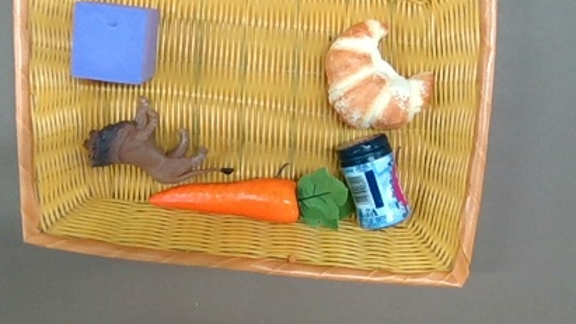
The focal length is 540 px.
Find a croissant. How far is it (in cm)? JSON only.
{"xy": [374, 77], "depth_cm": 46.4}
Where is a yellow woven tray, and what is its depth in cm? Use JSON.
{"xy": [458, 103], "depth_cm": 47.1}
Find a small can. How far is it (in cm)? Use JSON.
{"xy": [374, 183], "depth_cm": 47.5}
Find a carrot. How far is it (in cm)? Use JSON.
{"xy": [233, 199], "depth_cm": 49.7}
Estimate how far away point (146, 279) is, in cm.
54.2
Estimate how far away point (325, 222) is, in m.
0.500
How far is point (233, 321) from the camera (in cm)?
54.4
